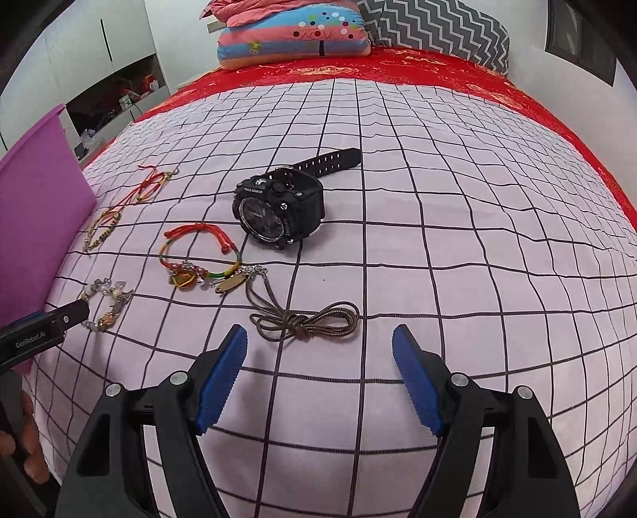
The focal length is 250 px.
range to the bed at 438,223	0.179 m
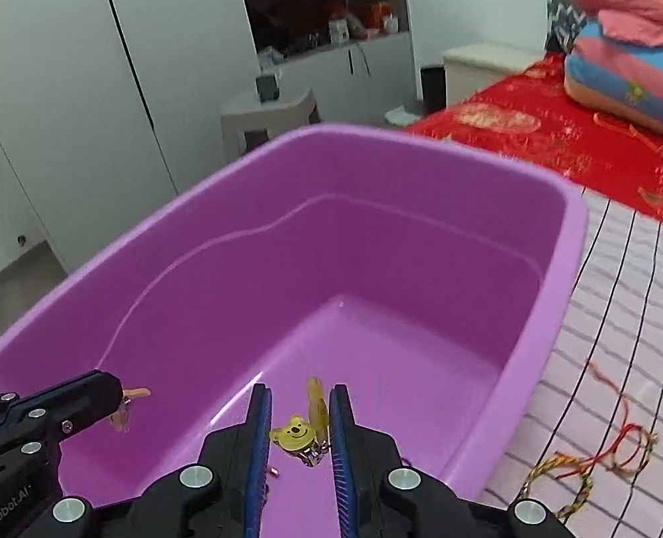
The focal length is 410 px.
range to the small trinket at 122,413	0.170 m
